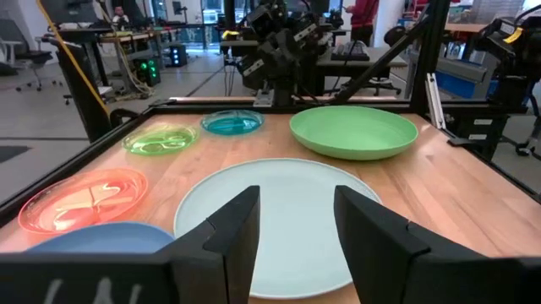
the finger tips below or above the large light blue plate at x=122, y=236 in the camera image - above
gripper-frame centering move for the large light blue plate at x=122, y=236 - left: 7 in, down: 5 in
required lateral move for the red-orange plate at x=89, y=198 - left
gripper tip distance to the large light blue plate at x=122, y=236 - 11 in
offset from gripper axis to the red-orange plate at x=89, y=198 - left: 11 in, down: 6 in
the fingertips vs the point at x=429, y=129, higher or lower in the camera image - lower
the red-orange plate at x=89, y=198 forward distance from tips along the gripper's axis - 10 in
